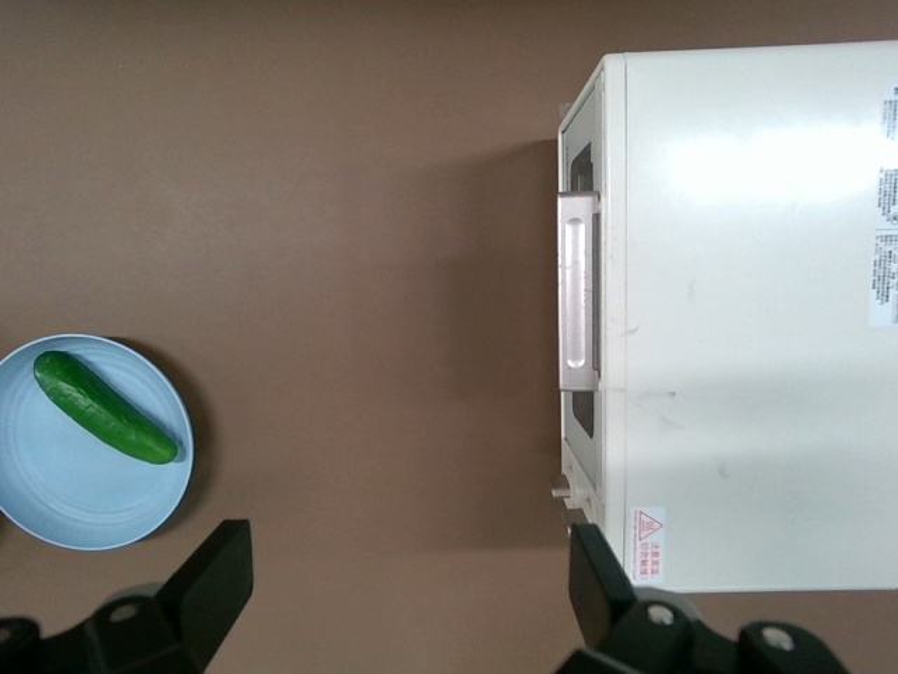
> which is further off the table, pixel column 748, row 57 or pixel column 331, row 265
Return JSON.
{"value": "pixel column 748, row 57"}
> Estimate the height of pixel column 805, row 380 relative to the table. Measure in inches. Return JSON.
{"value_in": 8.2}
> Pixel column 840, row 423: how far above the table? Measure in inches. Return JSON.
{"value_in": 8.2}
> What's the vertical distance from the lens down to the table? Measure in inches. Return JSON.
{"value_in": 21.9}
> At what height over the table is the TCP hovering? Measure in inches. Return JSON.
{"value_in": 16.0}
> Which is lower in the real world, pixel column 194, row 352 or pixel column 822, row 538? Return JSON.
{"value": "pixel column 194, row 352"}
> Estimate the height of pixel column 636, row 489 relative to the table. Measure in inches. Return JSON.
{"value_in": 8.2}
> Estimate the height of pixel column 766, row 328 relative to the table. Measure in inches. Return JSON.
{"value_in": 8.2}
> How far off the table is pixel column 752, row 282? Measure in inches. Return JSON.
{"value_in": 8.2}
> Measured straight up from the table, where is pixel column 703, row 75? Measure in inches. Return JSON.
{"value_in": 8.1}
